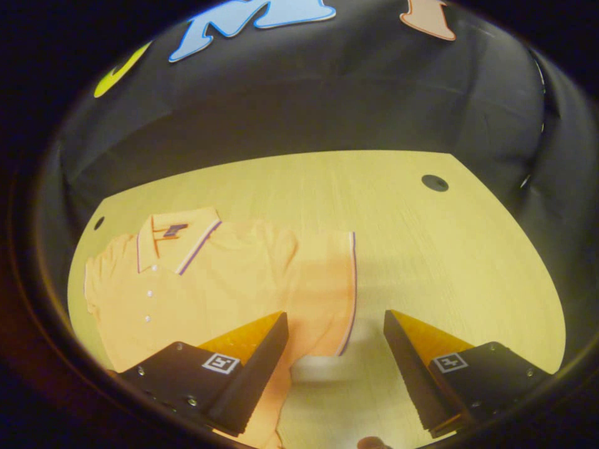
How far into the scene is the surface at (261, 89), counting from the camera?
Approx. 28.4cm
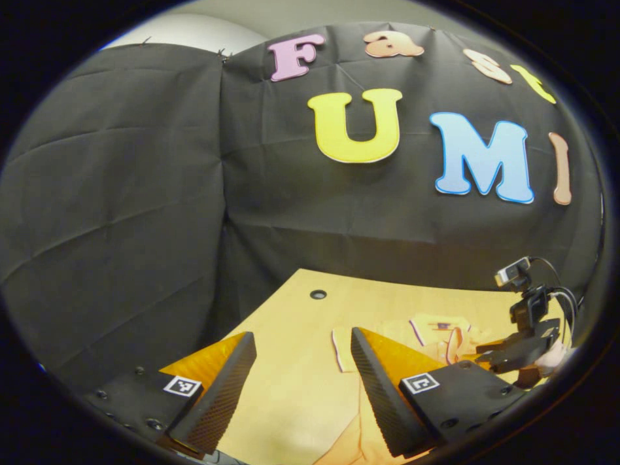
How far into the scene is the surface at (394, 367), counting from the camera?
Approx. 8.4cm
